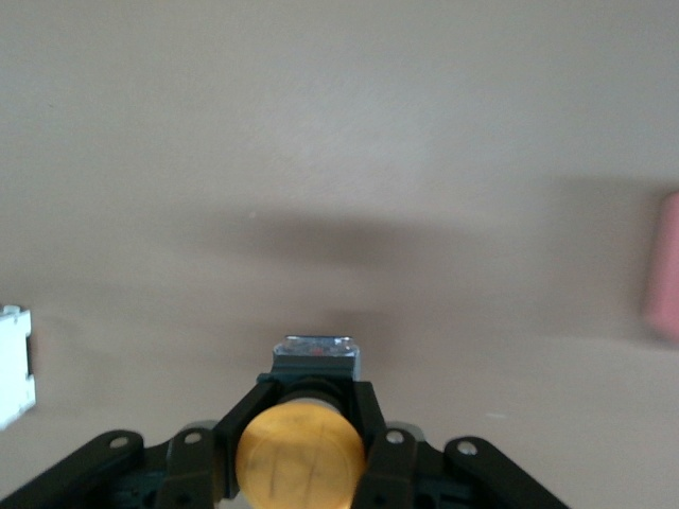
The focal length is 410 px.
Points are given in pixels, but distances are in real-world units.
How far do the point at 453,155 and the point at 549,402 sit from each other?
0.19 meters

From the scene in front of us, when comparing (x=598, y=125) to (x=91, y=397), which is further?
(x=91, y=397)

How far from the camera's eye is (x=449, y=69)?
0.856 feet

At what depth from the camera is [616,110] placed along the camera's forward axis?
0.26m

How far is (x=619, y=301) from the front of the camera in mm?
284

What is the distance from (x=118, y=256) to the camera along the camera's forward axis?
0.954 feet

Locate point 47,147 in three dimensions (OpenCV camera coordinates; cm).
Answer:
(-20.2, -7.4, 27.9)

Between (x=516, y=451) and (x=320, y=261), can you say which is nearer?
(x=320, y=261)

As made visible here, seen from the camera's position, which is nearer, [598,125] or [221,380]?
[598,125]

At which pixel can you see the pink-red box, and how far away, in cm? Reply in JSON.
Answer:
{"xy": [662, 265], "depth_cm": 27.7}

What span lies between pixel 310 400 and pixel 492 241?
0.631 ft

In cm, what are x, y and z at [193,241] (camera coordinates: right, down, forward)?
(-10.4, -1.0, 28.7)

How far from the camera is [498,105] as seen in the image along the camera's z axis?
26.4 cm

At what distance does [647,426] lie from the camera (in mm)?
300

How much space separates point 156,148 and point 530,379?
31.0cm

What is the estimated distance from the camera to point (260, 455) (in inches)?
4.66

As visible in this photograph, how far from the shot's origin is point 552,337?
291 mm

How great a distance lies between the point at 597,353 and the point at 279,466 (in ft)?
0.87

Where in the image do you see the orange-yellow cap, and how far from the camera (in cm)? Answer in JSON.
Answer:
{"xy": [300, 456], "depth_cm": 11.8}
